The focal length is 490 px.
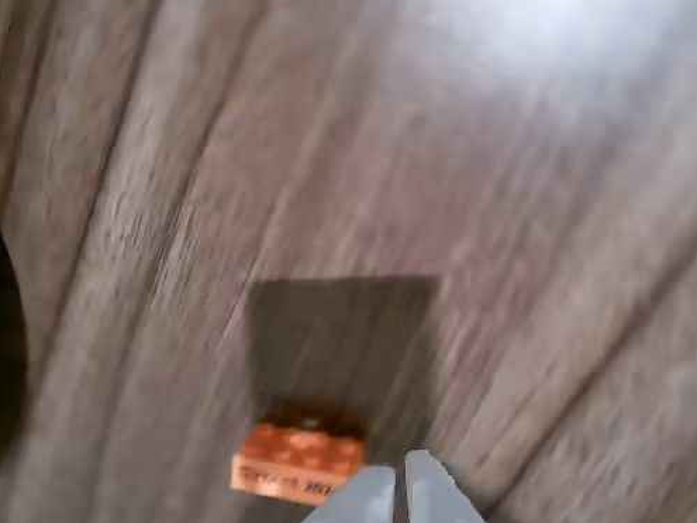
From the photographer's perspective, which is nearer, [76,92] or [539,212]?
[539,212]

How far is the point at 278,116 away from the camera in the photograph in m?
0.140

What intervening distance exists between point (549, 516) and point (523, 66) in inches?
4.88

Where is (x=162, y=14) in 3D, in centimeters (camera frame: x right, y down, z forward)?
(-5.3, -7.0, 14.3)

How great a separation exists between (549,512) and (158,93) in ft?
0.547

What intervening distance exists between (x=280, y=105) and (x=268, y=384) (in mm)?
83

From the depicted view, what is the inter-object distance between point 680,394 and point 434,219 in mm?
79

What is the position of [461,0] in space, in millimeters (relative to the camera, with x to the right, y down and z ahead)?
(28, -65, 128)

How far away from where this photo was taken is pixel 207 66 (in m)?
0.142

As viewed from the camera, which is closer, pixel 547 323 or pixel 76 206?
pixel 547 323

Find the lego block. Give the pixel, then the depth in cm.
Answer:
[300,460], 13.5 cm

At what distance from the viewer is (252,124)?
142 millimetres

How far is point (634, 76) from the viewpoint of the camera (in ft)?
0.402

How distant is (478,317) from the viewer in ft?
0.448

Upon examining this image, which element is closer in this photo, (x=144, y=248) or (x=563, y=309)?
(x=563, y=309)

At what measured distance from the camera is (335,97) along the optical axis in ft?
0.448

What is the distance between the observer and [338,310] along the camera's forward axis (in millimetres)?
144

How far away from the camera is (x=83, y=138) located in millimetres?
152
